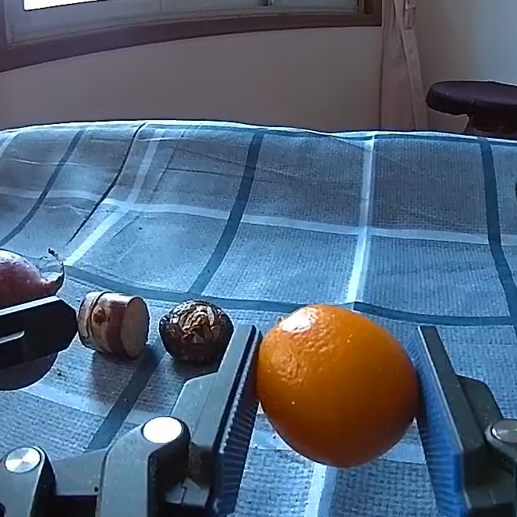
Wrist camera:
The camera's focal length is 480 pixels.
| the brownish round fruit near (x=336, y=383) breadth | 0.033 meters. |
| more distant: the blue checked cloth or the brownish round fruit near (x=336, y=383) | The blue checked cloth. |
